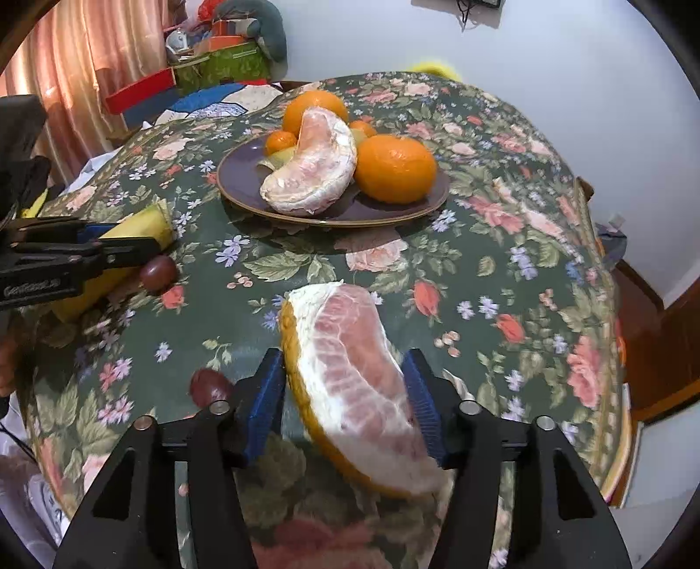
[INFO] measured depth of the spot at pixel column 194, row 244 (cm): 16.5
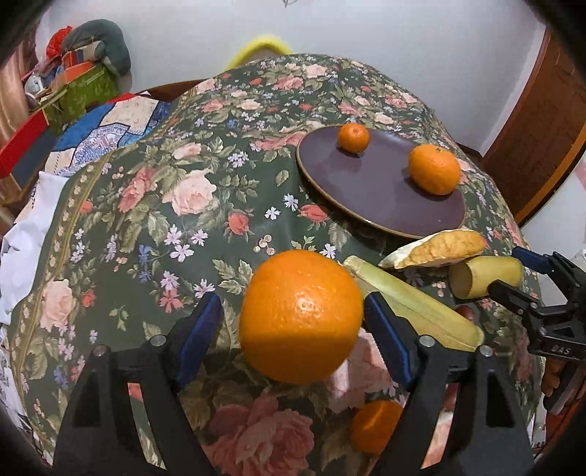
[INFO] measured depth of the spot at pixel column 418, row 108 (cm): 40.2
